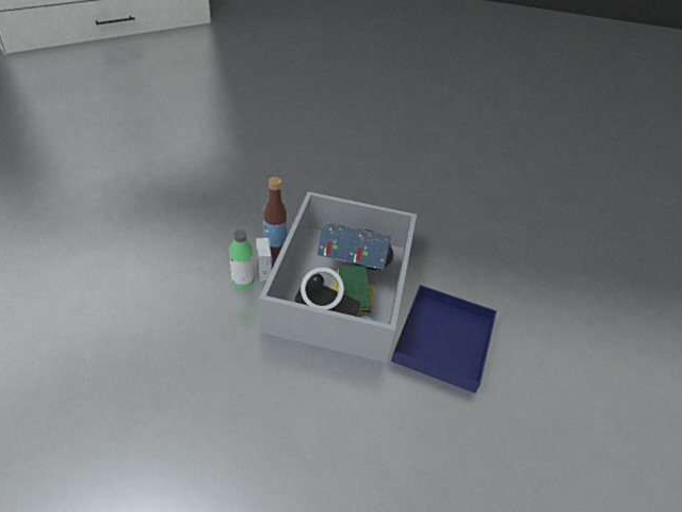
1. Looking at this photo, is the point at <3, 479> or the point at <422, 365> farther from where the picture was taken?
the point at <422, 365>
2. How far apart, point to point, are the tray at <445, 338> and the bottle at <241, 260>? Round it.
roughly 52cm
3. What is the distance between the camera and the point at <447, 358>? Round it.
roughly 118cm
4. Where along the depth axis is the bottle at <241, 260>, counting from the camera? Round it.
roughly 121cm
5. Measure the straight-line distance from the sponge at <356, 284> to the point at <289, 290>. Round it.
roughly 18cm
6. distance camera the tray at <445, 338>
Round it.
roughly 122cm
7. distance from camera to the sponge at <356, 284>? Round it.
roughly 121cm
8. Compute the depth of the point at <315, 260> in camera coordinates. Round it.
roughly 137cm
